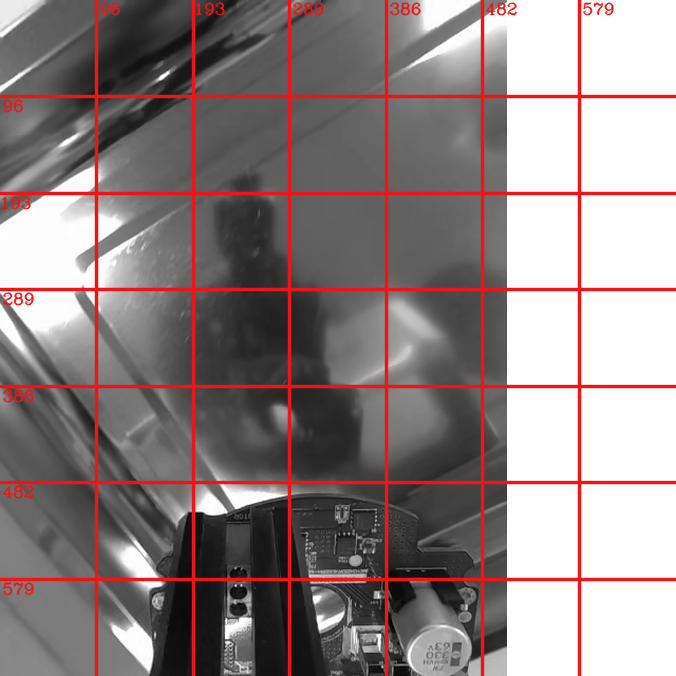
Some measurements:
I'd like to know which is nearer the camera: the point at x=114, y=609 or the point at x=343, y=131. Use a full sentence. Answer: Of the point at x=343, y=131 and the point at x=114, y=609, the one nearer the lens is the point at x=343, y=131.
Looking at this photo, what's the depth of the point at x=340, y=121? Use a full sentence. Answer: In this image, the depth of the point at x=340, y=121 is roughly 5.4 in.
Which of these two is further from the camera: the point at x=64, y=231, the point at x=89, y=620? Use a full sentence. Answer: Between the point at x=64, y=231 and the point at x=89, y=620, the greater distance from the camera belongs to the point at x=89, y=620.
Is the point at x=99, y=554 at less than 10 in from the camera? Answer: yes
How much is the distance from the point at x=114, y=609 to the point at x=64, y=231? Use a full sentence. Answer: The point at x=64, y=231 lies at a distance from the point at x=114, y=609 of about 6.7 in.
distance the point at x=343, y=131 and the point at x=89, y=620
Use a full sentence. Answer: Between the point at x=343, y=131 and the point at x=89, y=620, the distance is 9.3 in.
